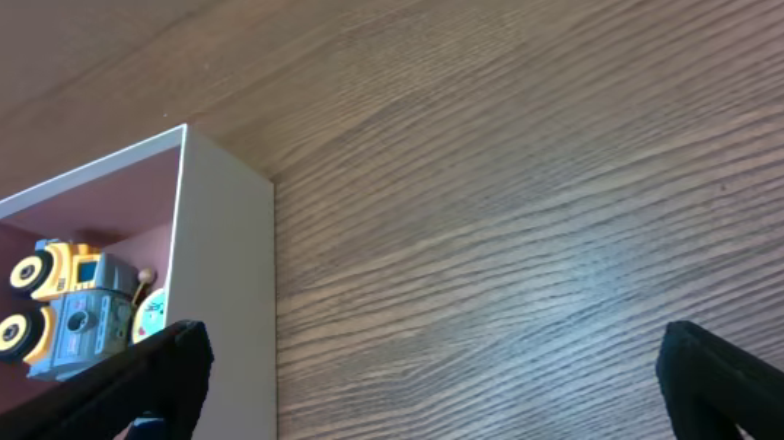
In the gripper's forward direction, the gap from the tips to the yellow wheel seen at (18,332) measures 166 mm.
Taken left-right from the claw, the yellow wheel seen at (18,332) is located 273 mm to the left.
